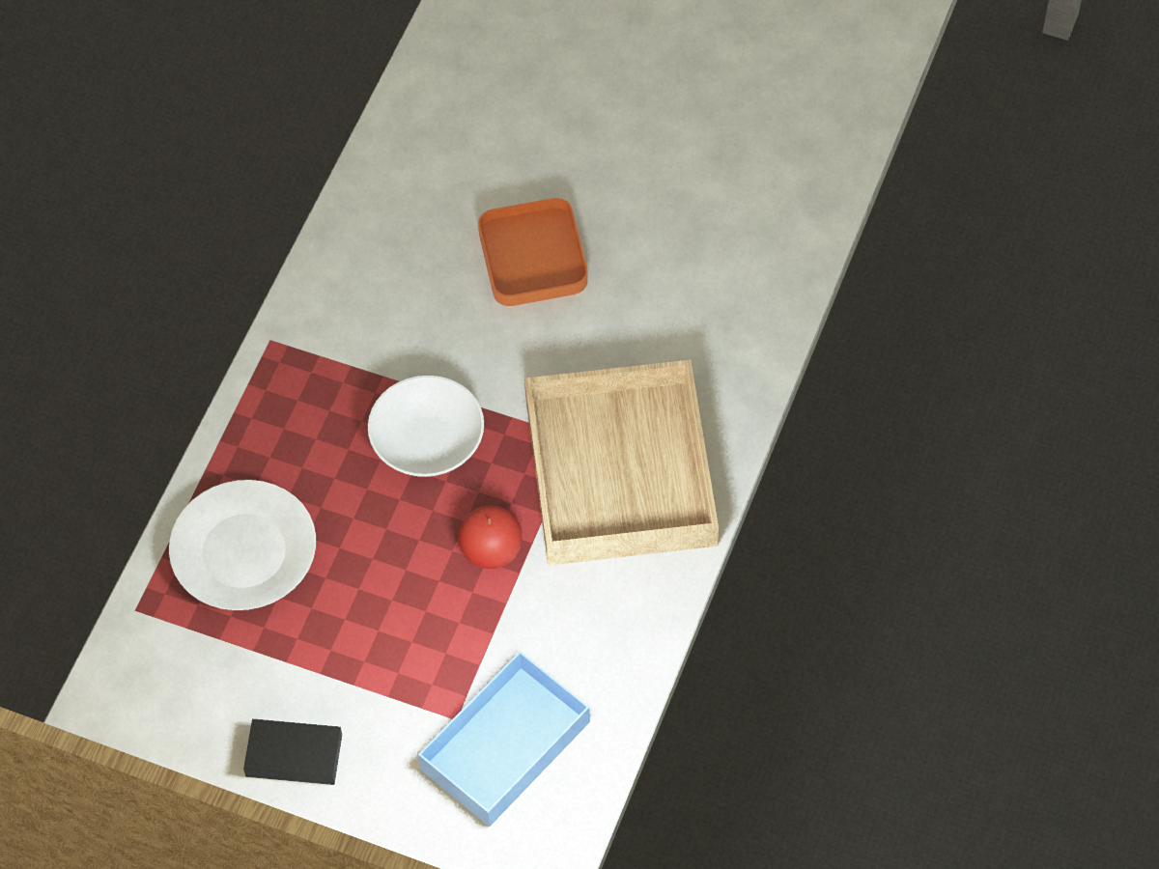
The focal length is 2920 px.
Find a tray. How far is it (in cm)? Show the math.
Position in the image: (620, 462)
Endpoints: (535, 472), (705, 451)
Size in pixels = sqrt((705 - 535)**2 + (472 - 451)**2) = 171 px
True size ~ 21.7 cm
Depth = focal length * true size / size in pixels = 2920 * 21.7 / 171 = 370.5 cm
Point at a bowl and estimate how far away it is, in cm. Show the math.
Position in the image: (426, 426)
Endpoints: (368, 426), (483, 426)
Size in pixels = 483 - 368 = 115 px
True size ~ 14.5 cm
Depth = focal length * true size / size in pixels = 2920 * 14.5 / 115 = 368.2 cm
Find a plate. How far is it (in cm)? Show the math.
Position in the image: (242, 545)
Endpoints: (169, 545), (315, 545)
Size in pixels = 315 - 169 = 146 px
True size ~ 18.1 cm
Depth = focal length * true size / size in pixels = 2920 * 18.1 / 146 = 362.0 cm
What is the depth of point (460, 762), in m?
3.491
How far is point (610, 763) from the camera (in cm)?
349.2
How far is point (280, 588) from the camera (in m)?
3.595
